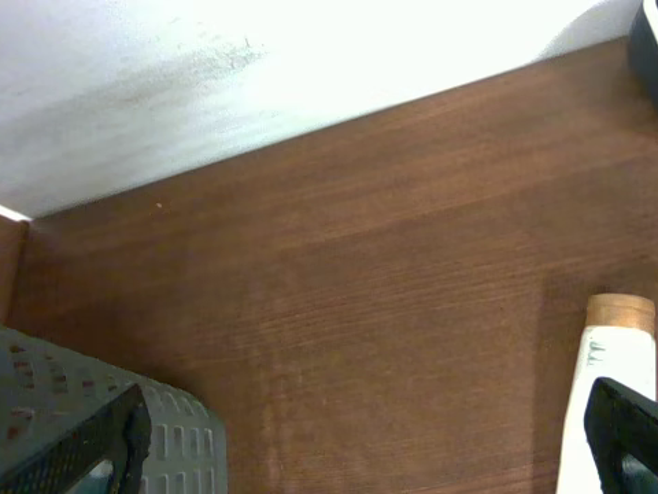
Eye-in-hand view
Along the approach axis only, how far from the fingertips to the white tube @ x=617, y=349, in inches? 8
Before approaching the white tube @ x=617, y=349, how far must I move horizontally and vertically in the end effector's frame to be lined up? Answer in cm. right: 19; down: 14
